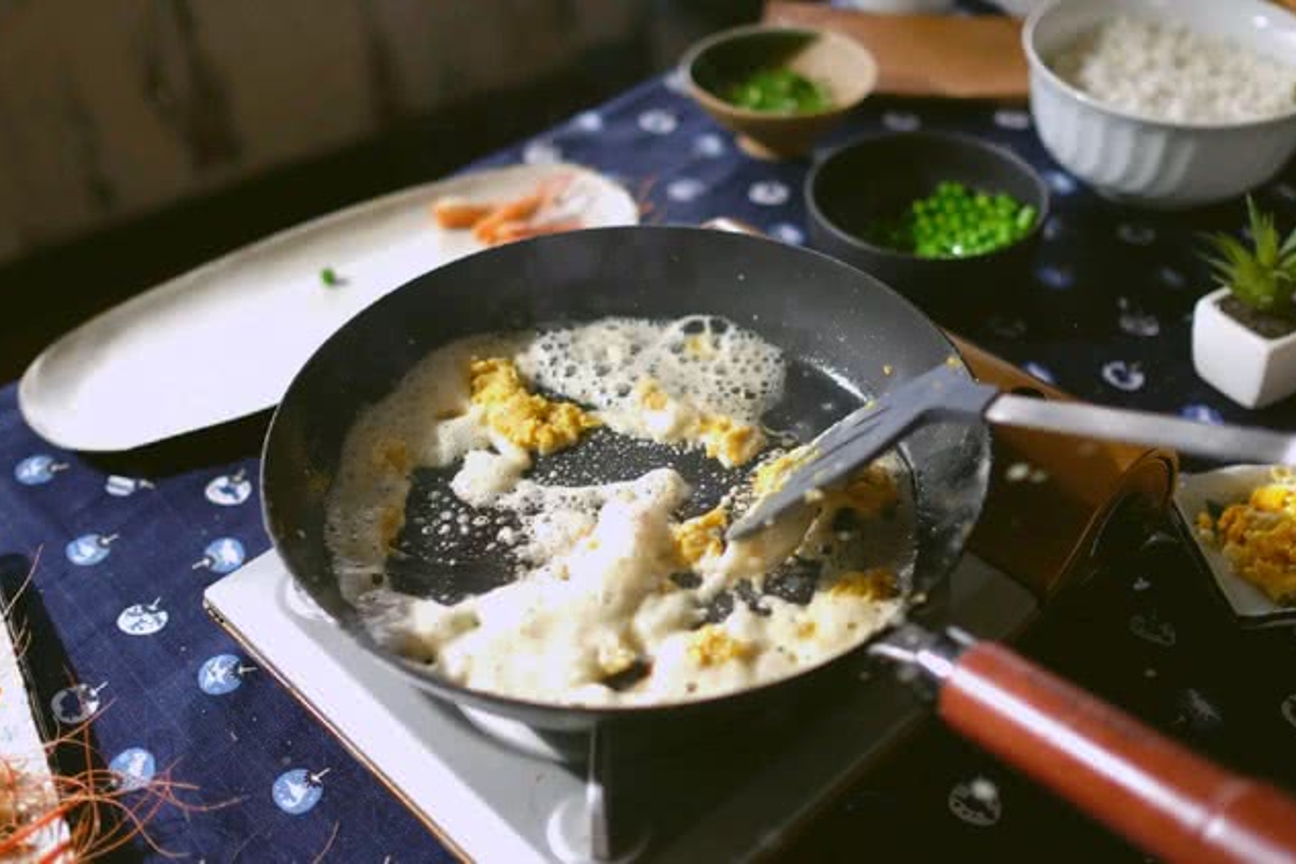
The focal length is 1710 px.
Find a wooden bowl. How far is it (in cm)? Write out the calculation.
Location: (787, 54)
Opposite edges: (686, 82), (873, 82)
Size in pixels = 873 - 686 = 187 px
Physical size ≈ 11.4 cm
Depth = focal length * physical size / size in pixels = 1710 * 11.4 / 187 = 104.2 cm
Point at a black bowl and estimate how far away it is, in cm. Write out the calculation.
Location: (905, 181)
Opposite edges: (809, 177), (1032, 254)
Size in pixels = sqrt((1032 - 809)^2 + (254 - 177)^2) = 236 px
Physical size ≈ 13.0 cm
Depth = focal length * physical size / size in pixels = 1710 * 13.0 / 236 = 94.2 cm
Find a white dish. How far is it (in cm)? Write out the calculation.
Location: (258, 312)
Opposite edges: (31, 422), (602, 177)
Size in pixels = sqrt((602 - 31)^2 + (422 - 177)^2) = 621 px
Physical size ≈ 33.2 cm
Depth = focal length * physical size / size in pixels = 1710 * 33.2 / 621 = 91.4 cm
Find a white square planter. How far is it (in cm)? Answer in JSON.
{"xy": [1258, 353], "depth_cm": 82.9}
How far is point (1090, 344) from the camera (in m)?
0.893
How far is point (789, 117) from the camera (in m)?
0.983
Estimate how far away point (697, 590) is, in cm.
71.9
